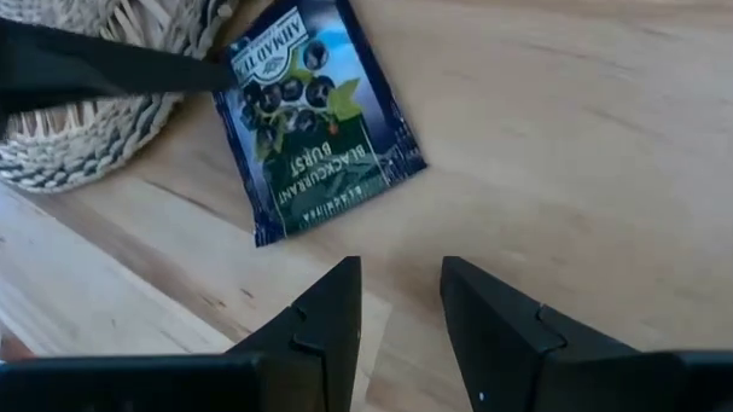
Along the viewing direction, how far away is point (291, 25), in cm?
12.7 centimeters.
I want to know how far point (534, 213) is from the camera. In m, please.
0.095 meters.
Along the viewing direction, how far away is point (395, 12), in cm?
11.1 centimeters.
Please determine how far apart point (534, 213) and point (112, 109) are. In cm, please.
17.3 centimeters.
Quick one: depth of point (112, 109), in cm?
16.8 centimeters.
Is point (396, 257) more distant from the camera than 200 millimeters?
Nope.
